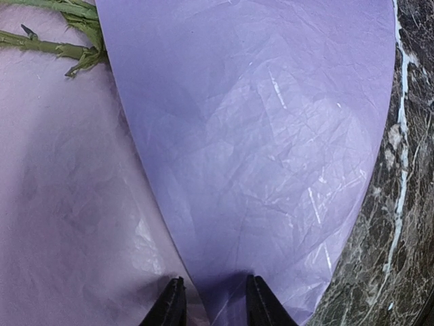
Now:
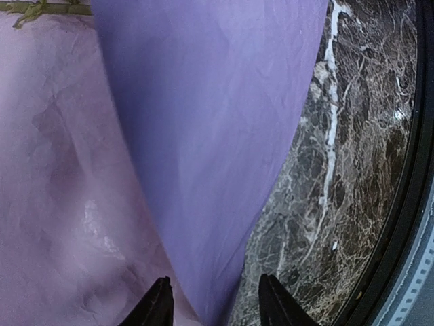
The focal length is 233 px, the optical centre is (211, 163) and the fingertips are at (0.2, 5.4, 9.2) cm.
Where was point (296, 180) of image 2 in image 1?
[366, 251]
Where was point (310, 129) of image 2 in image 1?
[382, 199]
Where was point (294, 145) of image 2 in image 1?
[368, 217]
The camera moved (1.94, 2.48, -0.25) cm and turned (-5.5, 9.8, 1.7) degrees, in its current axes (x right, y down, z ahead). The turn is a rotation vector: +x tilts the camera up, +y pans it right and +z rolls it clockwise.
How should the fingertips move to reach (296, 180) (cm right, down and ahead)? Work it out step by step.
Same point in image 1: (366, 251)
Lens distortion: too large to triangulate
Depth by eye ≈ 11.6 cm
Right of the camera ≈ 4.5 cm
Down from the camera ≈ 0.9 cm
Offset = (right, down, depth) - fingertips = (4.5, 0.9, 11.6) - (0.2, 5.4, 9.2) = (4.3, -4.5, 2.4) cm
Between the fingers? no
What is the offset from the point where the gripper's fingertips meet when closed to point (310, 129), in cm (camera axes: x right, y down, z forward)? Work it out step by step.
Same point in image 1: (382, 199)
Lens distortion: too large to triangulate
Depth by eye ≈ 11.7 cm
Right of the camera ≈ 5.3 cm
Down from the camera ≈ -1.9 cm
Offset = (right, down, depth) - fingertips = (5.3, -1.9, 11.7) - (0.2, 5.4, 9.2) = (5.1, -7.3, 2.5) cm
Between the fingers? no
